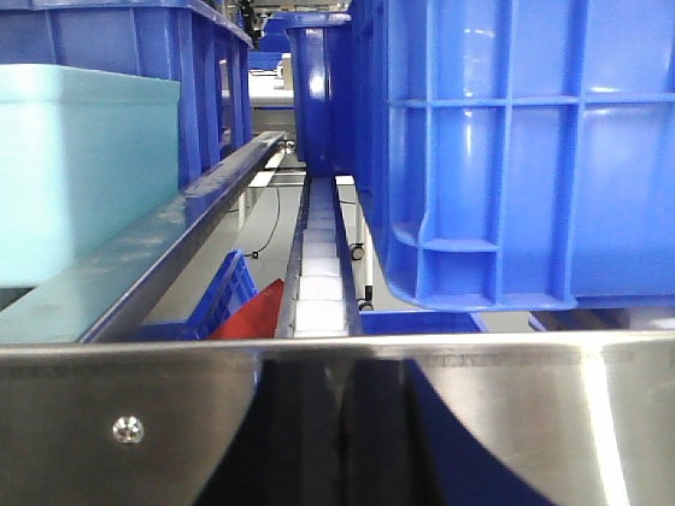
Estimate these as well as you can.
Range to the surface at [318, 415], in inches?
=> 3.5
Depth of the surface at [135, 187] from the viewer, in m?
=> 0.394
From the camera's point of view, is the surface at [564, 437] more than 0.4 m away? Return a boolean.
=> False
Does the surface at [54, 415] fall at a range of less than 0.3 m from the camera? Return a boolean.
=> True
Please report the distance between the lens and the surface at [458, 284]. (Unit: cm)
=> 27.7
